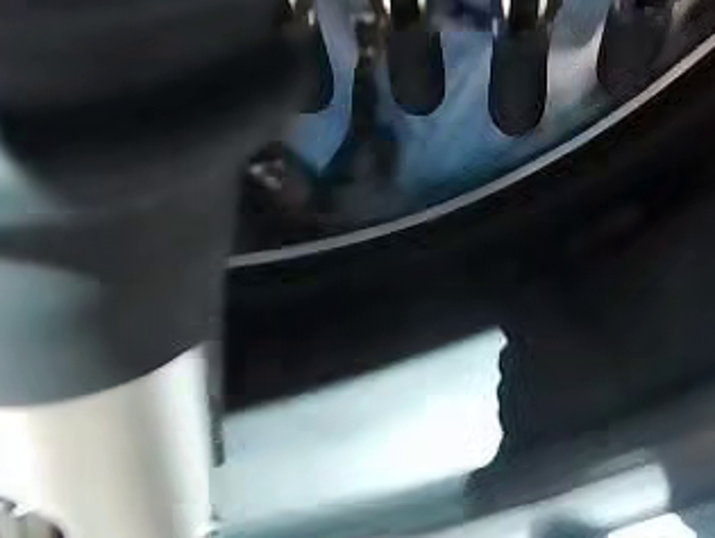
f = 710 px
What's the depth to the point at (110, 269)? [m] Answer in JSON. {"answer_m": 0.064}
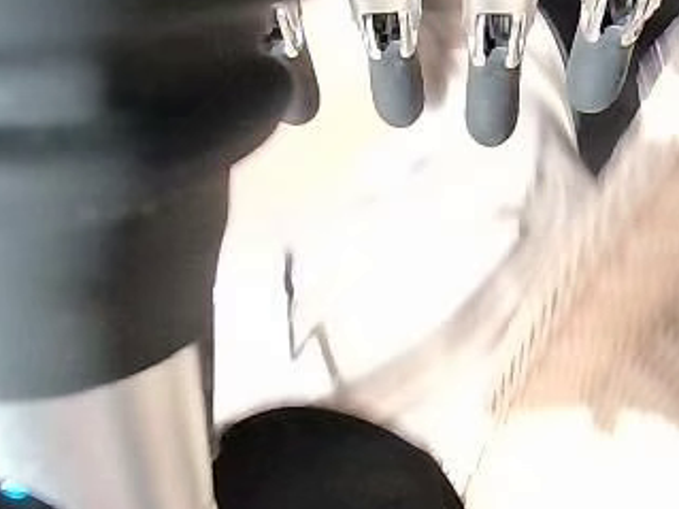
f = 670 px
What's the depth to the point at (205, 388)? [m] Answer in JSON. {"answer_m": 0.083}
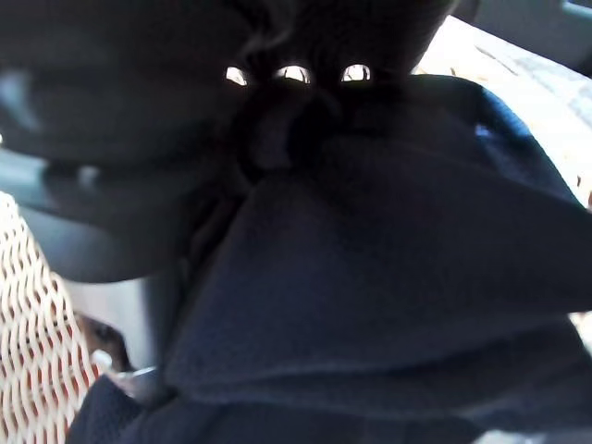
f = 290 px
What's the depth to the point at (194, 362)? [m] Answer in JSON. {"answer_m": 0.068}
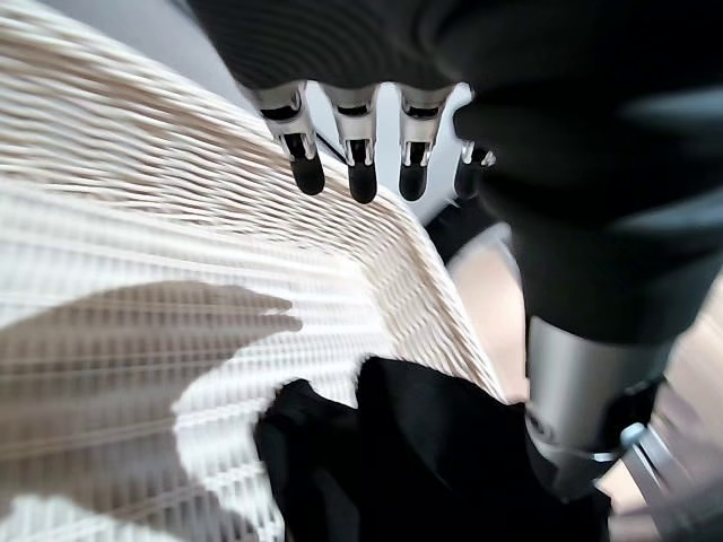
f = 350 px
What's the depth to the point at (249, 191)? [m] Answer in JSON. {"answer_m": 0.237}
